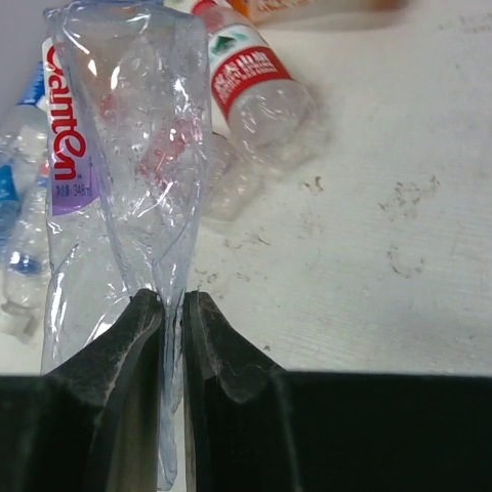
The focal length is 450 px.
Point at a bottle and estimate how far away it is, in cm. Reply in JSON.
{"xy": [268, 107], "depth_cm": 32.0}
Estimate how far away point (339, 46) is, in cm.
38.1
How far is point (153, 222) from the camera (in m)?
0.140
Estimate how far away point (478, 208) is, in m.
0.262
